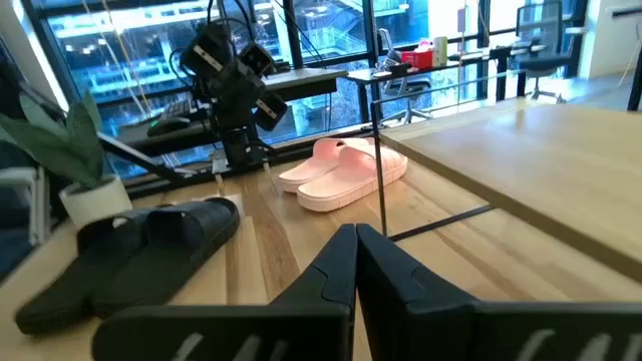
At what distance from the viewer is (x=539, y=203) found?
18.7 centimetres

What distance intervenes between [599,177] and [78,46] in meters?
3.935

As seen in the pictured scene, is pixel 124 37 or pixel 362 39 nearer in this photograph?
pixel 124 37

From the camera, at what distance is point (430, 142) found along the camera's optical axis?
30.5 cm

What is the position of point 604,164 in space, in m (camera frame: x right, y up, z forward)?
(0.192, 0.011, 0.222)

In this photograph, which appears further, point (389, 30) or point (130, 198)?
point (389, 30)

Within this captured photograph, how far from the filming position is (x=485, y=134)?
30.6 cm

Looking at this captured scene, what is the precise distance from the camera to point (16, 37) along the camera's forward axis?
2597 millimetres

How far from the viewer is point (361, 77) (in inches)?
98.37

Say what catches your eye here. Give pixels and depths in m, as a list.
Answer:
- black slides [129,252]: 0.427 m
- pink slides [346,173]: 0.573 m
- plant [75,161]: 0.549 m

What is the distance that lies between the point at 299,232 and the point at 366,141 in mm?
255

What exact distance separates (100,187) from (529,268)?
0.681 m

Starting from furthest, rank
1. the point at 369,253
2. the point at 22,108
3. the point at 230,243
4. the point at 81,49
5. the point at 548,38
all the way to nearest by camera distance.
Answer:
the point at 548,38, the point at 81,49, the point at 22,108, the point at 230,243, the point at 369,253

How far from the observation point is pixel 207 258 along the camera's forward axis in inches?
17.17

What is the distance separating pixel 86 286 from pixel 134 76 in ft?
11.312

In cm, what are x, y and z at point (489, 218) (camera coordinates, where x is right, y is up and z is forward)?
(22.4, -5.1, 44.4)

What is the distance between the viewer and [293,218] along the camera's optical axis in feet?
1.703

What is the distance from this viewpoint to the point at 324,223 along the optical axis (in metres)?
0.492
